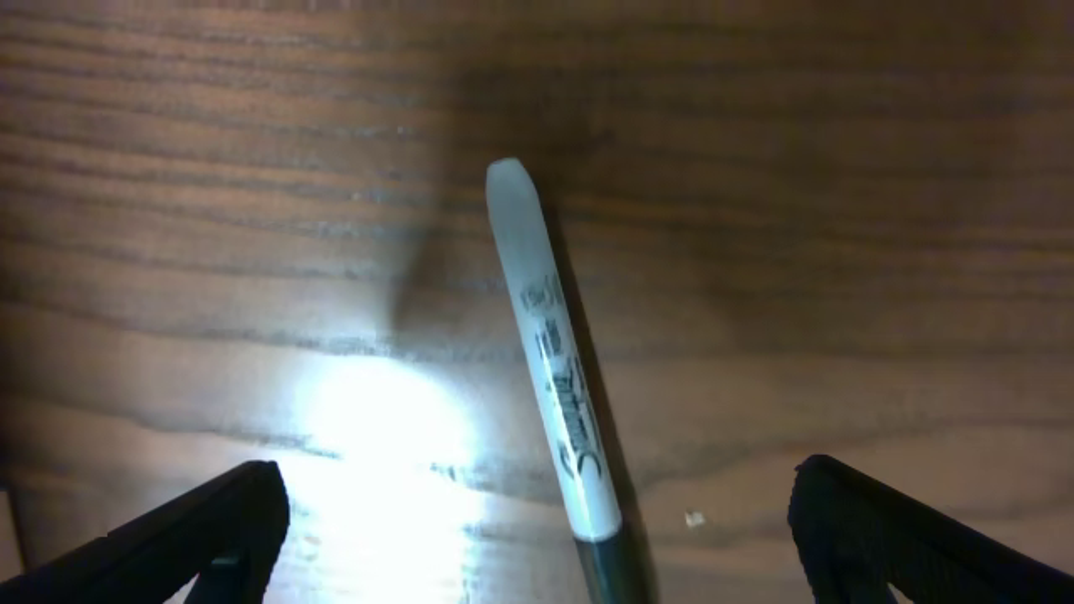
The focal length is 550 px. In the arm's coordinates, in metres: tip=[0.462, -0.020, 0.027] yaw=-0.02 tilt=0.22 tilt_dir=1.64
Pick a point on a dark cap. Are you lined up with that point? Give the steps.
Dark cap: pixel (616, 569)
Going straight down, the gripper lands at: (534, 419)
Offset right in the picture ≈ 0.021 m
Offset up in the picture ≈ -0.040 m
Picture right, in the arm's axes = (cos(yaw), sin(yaw)) = (cos(-0.02), sin(-0.02)) = (1.000, -0.020)
Picture up, in the arm's axes = (-sin(yaw), cos(yaw)) = (0.020, 1.000)
Move = offset right × picture right + offset up × picture up = 0.021 × (1.000, -0.020) + (-0.040) × (0.020, 1.000) = (0.020, -0.040) m
Target = tip + move = (0.462, -0.020) + (0.020, -0.040) = (0.482, -0.060) m
Distance to move = √(0.020² + (-0.040)²) = 0.045 m
Lined up (within 0.02 m)? 0.045 ≥ 0.02, so no
